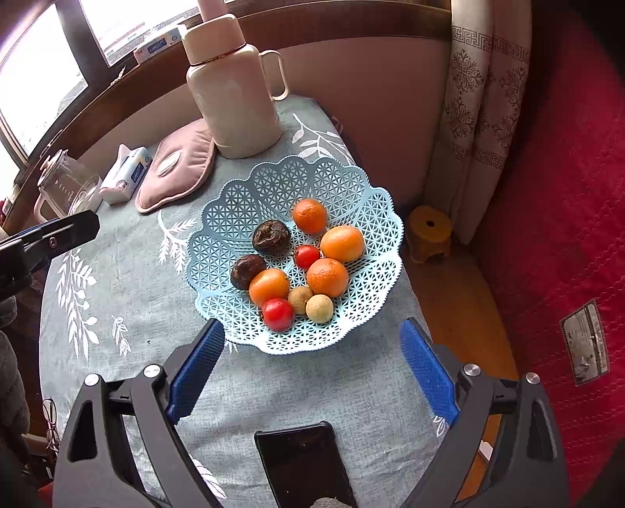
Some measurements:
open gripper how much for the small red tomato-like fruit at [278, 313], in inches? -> 1.1 in
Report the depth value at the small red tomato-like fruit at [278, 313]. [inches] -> 8.1 in
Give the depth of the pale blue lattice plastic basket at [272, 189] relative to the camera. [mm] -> 287 mm
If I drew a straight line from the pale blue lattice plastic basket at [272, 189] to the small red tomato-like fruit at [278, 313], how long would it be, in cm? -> 15.6 cm
